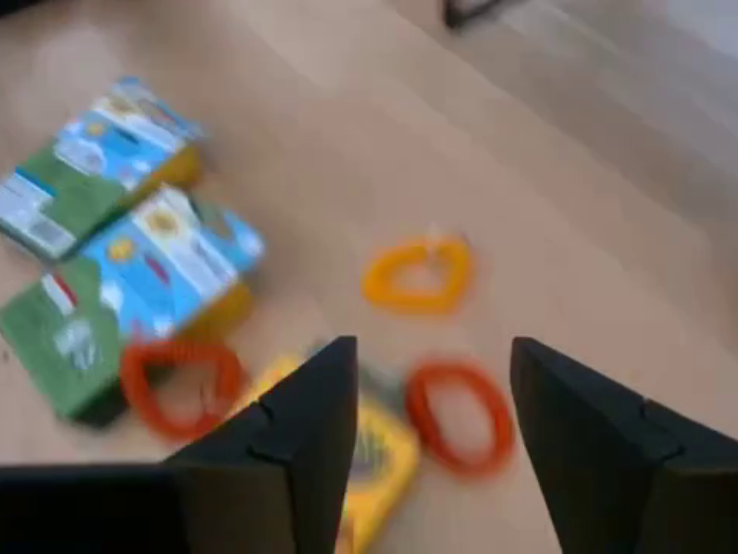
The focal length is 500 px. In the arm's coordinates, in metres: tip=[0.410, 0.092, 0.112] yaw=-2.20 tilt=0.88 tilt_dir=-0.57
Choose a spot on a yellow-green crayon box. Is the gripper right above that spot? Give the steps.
Yellow-green crayon box: pixel (122, 151)
Going straight down, the gripper lands at: (438, 458)
Gap right in the image ≈ -0.172 m
Gap up in the image ≈ 0.159 m
Image right, in the arm's axes = (cos(yaw), sin(yaw)) = (cos(-2.20), sin(-2.20)) = (-0.589, -0.808)
Image up, in the arm's axes = (-sin(yaw), cos(yaw)) = (0.808, -0.589)
Move = gap right × image right + gap up × image up = -0.172 × (-0.589, -0.808) + 0.159 × (0.808, -0.589) = (0.230, 0.045) m
Goal = tip + move = (0.410, 0.092) + (0.230, 0.045) = (0.640, 0.137) m
Distance to move = √(0.230² + 0.045²) = 0.234 m
Lined up (within 0.02 m)? 0.234 ≥ 0.02, so no
